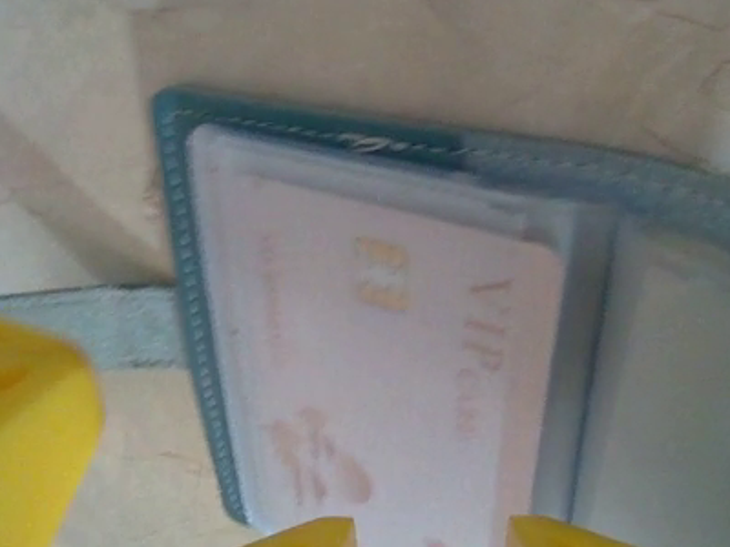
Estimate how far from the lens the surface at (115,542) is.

~22.0 centimetres

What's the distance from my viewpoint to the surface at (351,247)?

~10.9 centimetres

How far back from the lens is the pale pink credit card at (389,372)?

~11.6 centimetres

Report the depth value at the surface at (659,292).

~9.2 centimetres

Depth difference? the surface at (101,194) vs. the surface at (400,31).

~4.9 centimetres

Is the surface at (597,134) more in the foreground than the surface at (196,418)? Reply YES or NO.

YES

